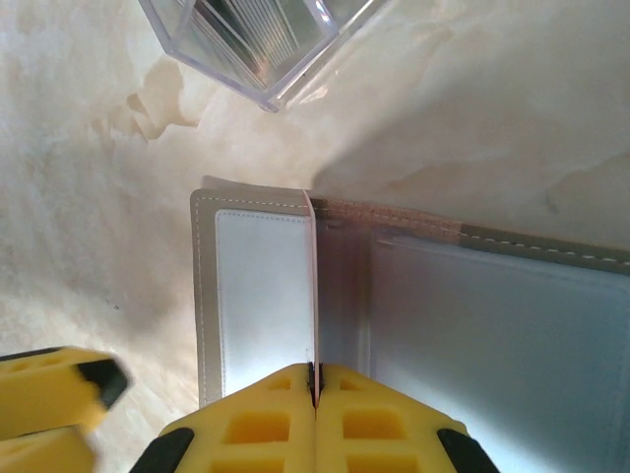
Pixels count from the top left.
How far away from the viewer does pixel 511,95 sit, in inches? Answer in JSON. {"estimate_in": 3}
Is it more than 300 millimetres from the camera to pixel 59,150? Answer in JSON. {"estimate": false}
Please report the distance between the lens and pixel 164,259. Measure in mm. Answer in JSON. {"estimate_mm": 181}
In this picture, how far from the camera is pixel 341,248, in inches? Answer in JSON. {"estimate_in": 5}
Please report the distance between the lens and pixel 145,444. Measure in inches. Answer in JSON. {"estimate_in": 10}
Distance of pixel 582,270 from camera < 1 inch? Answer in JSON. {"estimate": false}
